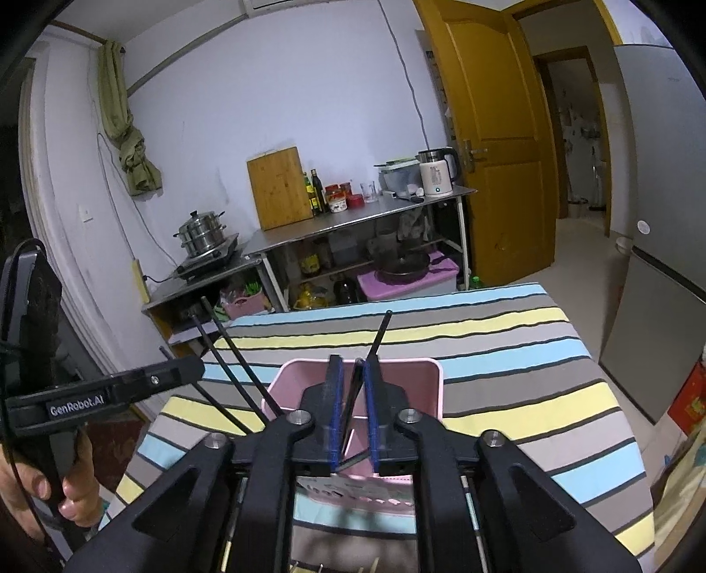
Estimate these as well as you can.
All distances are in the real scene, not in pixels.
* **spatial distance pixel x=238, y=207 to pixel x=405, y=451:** 1.7 m.
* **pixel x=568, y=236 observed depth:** 2.0 m.
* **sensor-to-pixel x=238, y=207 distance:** 1.5 m.
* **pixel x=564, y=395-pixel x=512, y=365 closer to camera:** Pixel x=564, y=395.
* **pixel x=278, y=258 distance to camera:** 1.5 m.
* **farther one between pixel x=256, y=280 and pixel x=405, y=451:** Pixel x=256, y=280.
